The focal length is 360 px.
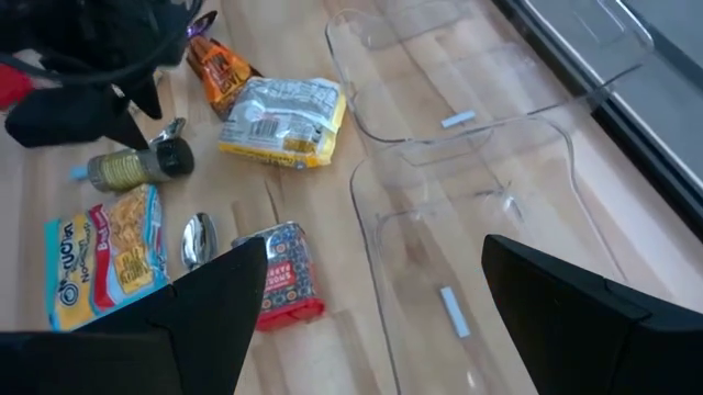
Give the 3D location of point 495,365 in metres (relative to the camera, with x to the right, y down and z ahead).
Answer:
(0.123, 0.144, 0.299)

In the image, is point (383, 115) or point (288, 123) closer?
point (288, 123)

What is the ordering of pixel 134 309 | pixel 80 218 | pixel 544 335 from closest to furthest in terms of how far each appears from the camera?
pixel 134 309
pixel 544 335
pixel 80 218

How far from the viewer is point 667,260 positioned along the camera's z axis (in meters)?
0.314

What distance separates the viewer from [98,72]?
0.904ft

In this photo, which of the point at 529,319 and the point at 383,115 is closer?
the point at 529,319

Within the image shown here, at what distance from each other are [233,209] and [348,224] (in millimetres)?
131

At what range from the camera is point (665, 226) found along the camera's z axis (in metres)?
0.327

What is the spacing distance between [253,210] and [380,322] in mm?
180

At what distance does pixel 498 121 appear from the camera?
39.8cm

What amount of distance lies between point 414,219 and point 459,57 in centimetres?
22.5

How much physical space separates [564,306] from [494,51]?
43.7cm

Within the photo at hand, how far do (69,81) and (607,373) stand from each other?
337mm

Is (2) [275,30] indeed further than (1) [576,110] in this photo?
Yes

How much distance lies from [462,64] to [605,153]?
18.7 cm

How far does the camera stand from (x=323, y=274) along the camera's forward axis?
13.85 inches

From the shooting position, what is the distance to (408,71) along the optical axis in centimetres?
44.7

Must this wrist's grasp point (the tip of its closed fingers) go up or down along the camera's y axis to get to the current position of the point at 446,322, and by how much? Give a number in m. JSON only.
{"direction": "down", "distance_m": 0.095}

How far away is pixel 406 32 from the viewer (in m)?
0.475

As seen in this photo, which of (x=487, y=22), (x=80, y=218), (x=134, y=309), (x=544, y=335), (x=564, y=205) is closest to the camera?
(x=134, y=309)

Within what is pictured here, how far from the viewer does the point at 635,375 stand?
2.42 inches

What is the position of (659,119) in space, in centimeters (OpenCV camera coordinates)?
(31.1, -7.6, 35.5)

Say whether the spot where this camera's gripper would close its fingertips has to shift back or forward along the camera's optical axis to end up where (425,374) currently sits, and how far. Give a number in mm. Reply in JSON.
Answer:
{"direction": "forward", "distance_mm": 194}

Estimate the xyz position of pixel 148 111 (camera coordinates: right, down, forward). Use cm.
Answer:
(-21.3, -8.9, 37.7)

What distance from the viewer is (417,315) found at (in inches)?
12.77

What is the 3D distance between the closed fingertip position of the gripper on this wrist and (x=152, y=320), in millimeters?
66

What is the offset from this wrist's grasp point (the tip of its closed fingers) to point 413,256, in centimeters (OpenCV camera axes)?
(5.1, 4.1, 23.9)
